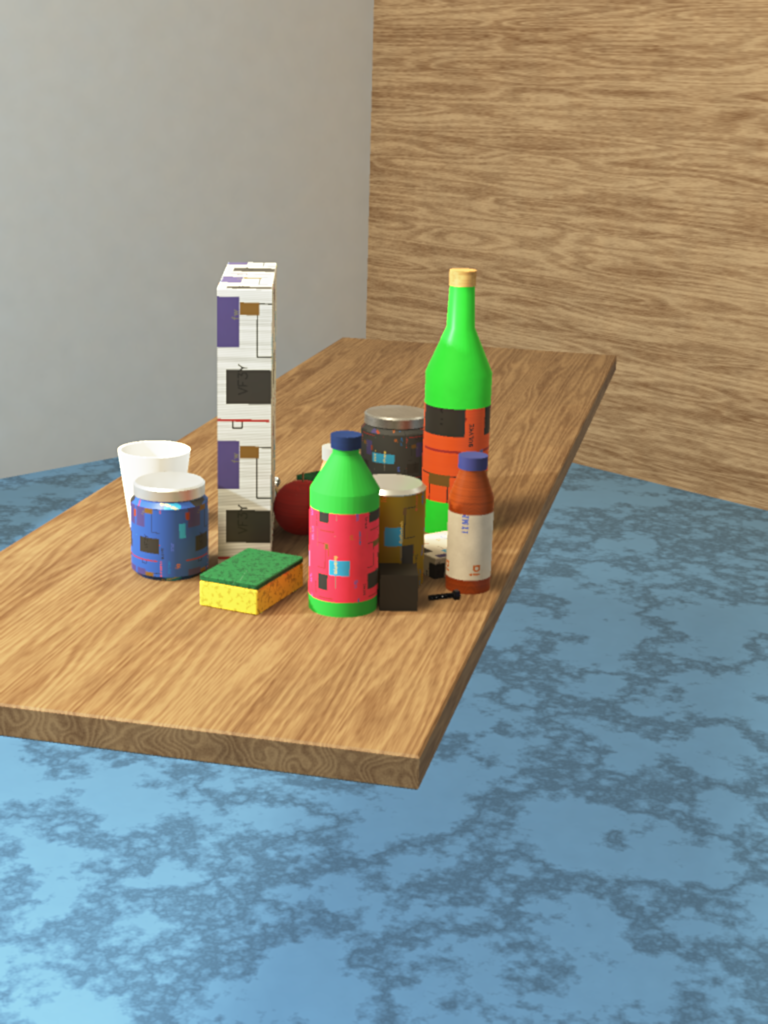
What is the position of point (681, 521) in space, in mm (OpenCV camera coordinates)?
(958, 31, 4895)

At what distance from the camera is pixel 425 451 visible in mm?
1743

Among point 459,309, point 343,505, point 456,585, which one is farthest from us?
point 459,309

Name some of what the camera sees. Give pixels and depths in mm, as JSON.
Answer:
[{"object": "sponge", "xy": [251, 581], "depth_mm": 1477}, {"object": "bottle", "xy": [344, 532], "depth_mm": 1456}]

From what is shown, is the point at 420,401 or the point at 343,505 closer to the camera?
the point at 343,505

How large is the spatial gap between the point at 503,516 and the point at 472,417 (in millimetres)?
172

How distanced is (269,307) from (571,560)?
301.7 cm

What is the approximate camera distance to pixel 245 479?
159.7cm

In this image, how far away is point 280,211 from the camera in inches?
227.98

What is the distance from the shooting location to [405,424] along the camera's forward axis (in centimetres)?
183.6

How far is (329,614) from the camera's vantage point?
1.481 meters

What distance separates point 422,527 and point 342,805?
1504 millimetres

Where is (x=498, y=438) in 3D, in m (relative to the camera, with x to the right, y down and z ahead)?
(0.168, -0.108, 2.226)

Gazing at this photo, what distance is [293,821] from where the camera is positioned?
2.874 m

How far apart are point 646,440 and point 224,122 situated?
6.254ft

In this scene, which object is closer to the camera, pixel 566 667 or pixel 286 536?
pixel 286 536

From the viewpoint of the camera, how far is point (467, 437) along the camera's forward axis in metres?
1.715

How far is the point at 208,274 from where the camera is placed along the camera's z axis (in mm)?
5611
